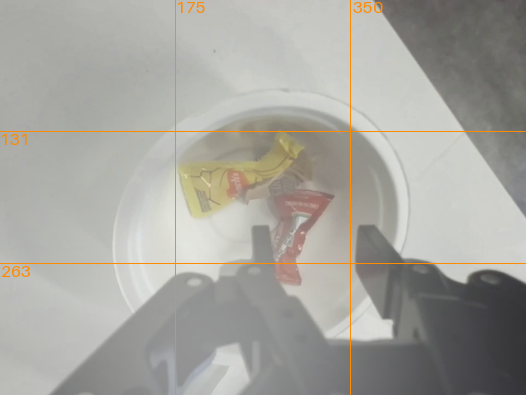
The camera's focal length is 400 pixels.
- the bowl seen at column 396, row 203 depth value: 8.0 in
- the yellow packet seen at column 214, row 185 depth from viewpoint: 8.9 in
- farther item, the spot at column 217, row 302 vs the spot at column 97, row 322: The spot at column 97, row 322
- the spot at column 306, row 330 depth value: 3.6 in
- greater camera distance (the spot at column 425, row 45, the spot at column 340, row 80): The spot at column 425, row 45
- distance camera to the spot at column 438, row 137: 10.5 in
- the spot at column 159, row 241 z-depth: 8.9 in
